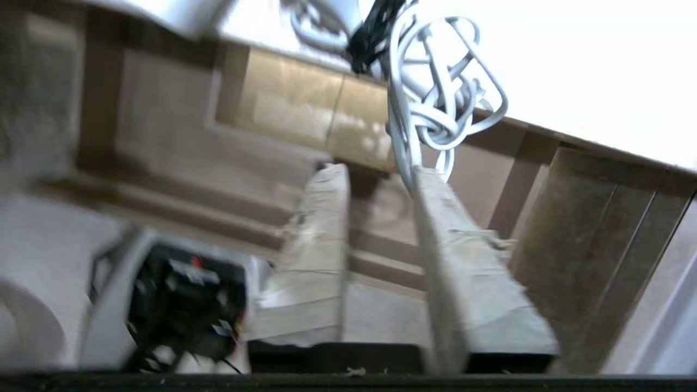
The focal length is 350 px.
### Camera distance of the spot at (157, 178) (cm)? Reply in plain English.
Approximately 81.3 centimeters.

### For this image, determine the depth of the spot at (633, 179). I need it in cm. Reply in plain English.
About 60.1 centimeters.

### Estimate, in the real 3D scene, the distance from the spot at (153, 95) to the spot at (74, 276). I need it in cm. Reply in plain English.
They're about 79.3 centimeters apart.

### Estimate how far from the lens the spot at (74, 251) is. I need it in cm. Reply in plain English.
It's 113.8 centimeters away.

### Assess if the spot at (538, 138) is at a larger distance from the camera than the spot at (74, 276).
No.

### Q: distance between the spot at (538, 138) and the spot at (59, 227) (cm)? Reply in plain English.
~138.6 centimeters

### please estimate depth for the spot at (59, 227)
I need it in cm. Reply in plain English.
The depth is 111.6 centimeters.

